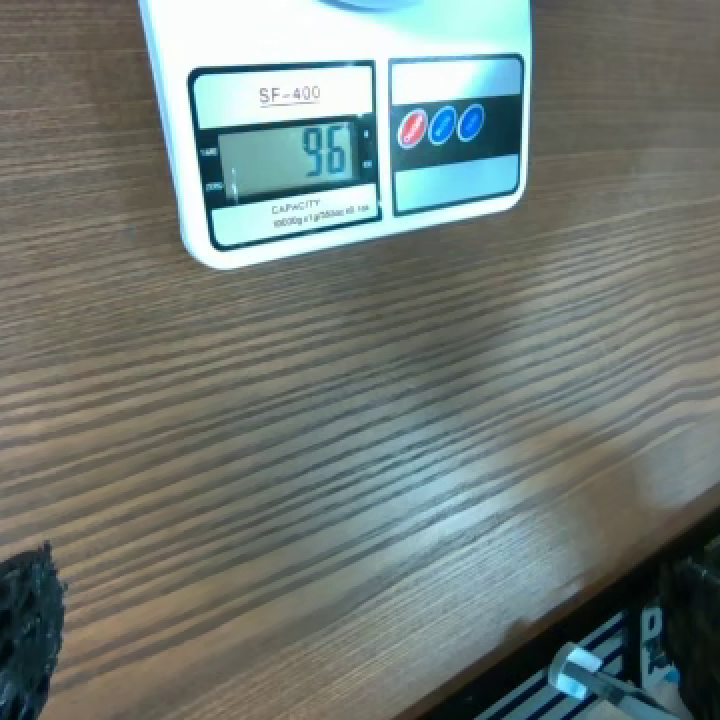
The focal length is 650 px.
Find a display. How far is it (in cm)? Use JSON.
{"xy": [285, 159], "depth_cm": 21.3}
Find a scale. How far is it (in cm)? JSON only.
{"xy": [347, 107], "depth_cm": 22.0}
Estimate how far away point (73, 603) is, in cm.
22.1
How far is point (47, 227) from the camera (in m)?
0.194
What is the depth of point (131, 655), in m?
0.236
